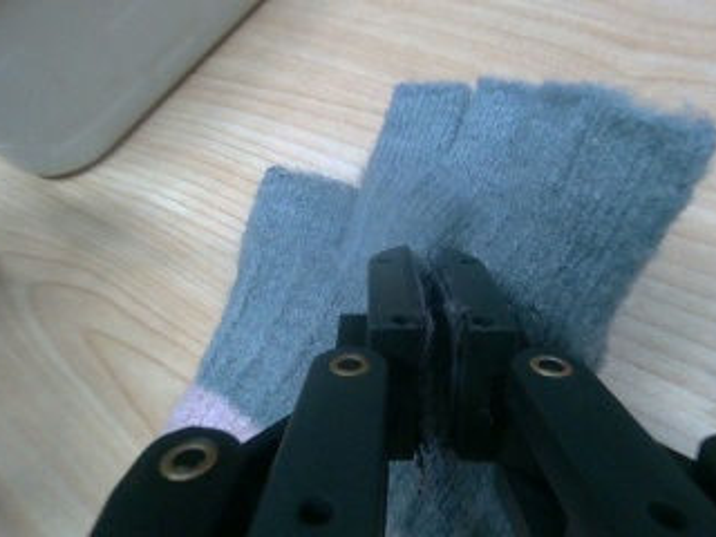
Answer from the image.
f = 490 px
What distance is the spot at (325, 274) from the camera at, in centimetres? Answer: 11.2
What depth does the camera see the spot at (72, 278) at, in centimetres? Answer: 18.6
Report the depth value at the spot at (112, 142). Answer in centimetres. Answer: 21.6
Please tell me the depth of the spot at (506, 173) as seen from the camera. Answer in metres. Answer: 0.102
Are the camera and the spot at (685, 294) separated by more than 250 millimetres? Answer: no
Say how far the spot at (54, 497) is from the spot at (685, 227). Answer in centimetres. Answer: 20.0
